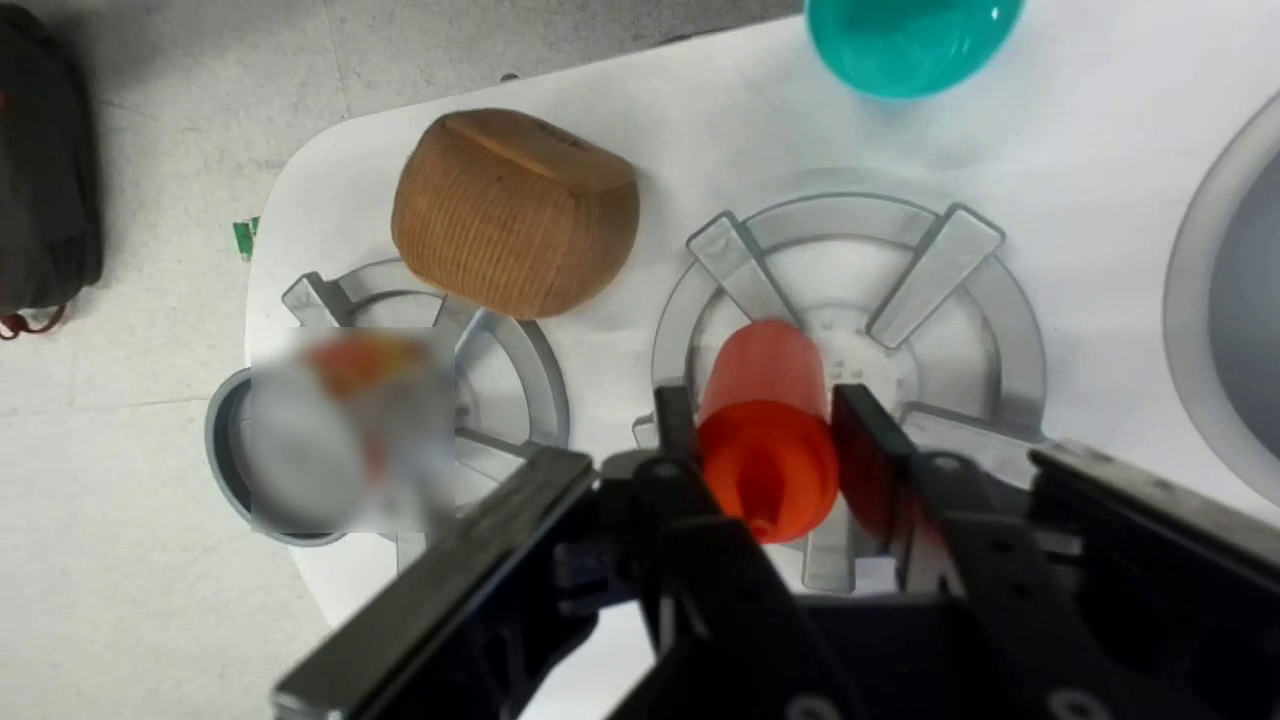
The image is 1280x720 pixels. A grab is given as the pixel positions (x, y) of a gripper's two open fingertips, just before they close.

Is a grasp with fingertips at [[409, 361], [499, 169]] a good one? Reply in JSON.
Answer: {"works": false, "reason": "finger_hits_object"}

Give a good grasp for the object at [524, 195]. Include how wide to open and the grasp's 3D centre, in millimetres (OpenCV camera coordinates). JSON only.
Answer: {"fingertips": [[534, 341], [556, 87]], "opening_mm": 83, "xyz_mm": [-31, -47, 242]}

